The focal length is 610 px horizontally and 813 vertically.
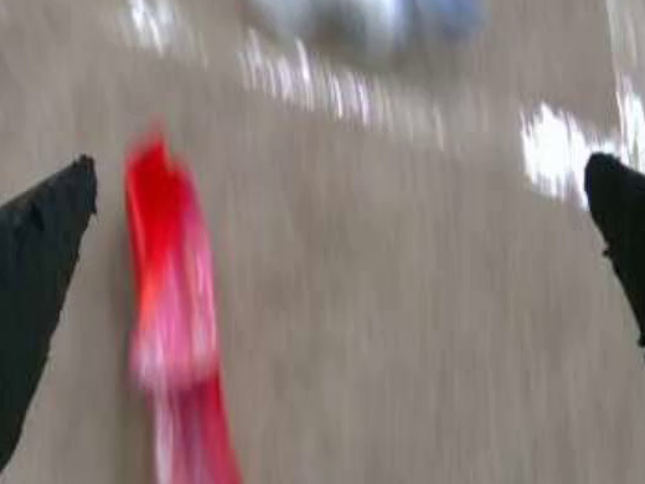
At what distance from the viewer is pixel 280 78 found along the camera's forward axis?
470 millimetres

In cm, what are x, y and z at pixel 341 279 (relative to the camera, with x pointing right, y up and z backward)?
(1.3, -1.9, -41.8)

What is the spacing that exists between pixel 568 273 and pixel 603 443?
0.307ft

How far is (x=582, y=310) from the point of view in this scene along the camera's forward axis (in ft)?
1.470

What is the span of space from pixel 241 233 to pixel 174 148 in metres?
0.070

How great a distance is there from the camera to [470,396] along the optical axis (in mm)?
406

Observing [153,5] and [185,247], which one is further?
[153,5]

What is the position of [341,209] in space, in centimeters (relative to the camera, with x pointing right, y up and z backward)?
(1.4, 1.9, -43.8)

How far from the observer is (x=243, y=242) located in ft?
1.357

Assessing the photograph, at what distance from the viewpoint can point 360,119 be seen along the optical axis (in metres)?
0.471

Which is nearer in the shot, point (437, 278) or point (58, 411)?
point (58, 411)

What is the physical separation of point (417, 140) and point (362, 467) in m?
0.196

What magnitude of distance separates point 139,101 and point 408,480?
270 mm

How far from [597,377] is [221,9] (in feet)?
1.150

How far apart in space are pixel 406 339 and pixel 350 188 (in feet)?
0.305

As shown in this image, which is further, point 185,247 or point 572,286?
point 572,286

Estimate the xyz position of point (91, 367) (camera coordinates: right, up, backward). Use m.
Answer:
(-0.139, -0.056, -0.362)

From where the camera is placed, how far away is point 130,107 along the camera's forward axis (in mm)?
433

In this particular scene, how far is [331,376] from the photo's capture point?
0.392 meters

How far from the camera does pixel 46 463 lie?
33.9 cm

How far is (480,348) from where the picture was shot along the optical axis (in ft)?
1.380
